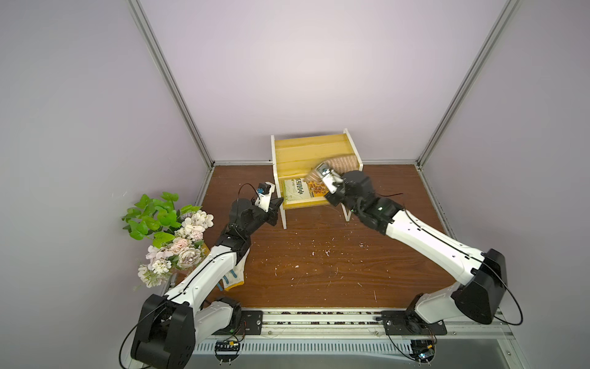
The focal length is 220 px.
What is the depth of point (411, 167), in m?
1.234
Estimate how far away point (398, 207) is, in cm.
54.5
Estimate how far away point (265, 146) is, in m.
0.791
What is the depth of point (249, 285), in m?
0.835
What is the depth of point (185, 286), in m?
0.461
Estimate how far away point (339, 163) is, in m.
0.711
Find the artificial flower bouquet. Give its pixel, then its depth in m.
(177, 229), 0.662 m
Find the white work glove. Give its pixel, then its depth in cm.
(235, 277), 84.0 cm
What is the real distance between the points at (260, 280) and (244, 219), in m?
0.350
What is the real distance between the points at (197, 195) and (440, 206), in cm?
124.3
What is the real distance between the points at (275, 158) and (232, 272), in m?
0.471
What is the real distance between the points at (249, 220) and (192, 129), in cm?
67.3
